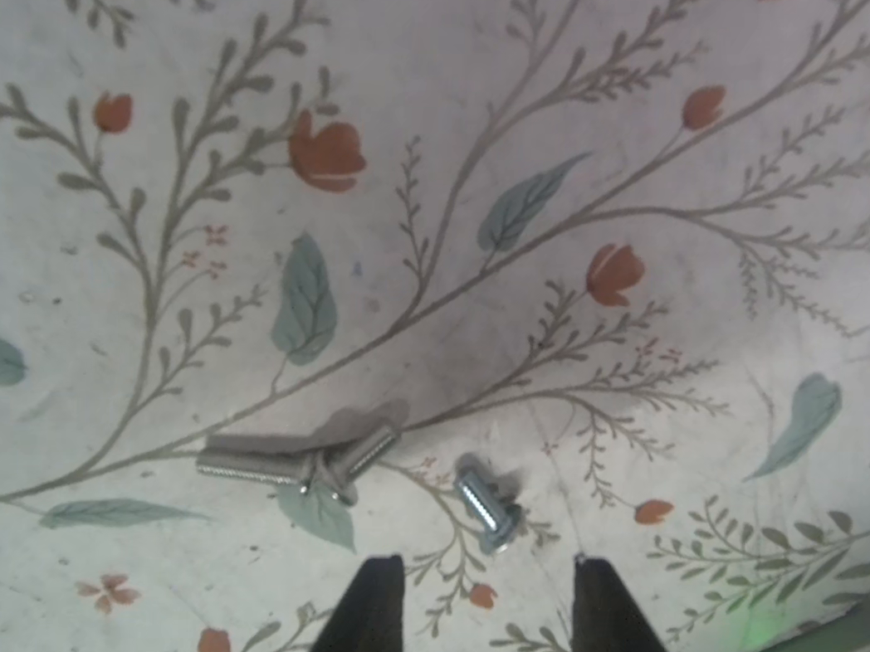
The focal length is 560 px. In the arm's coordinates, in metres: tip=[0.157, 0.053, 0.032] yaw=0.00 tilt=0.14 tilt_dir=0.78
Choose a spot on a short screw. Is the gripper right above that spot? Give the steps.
Short screw: at (489, 508)
Spot straight below the gripper: (477, 497)
Gap right in the picture ≈ 0.002 m
Gap up in the picture ≈ -0.002 m
Picture right, in the arm's axes = (cos(yaw), sin(yaw)) = (cos(0.00), sin(0.00)) = (1.000, 0.000)
Picture up, in the arm's axes = (-sin(yaw), cos(yaw)) = (0.000, 1.000)
Move = gap right × picture right + gap up × picture up = 0.002 × (1.000, 0.000) + (-0.002) × (0.000, 1.000) = (0.002, -0.002) m
New position = tip + move = (0.157, 0.053) + (0.002, -0.002) = (0.159, 0.051) m
Length of the move = √(0.002² + (-0.002)²) = 0.003 m
Lined up (within 0.02 m)? 0.003 < 0.02, so yes
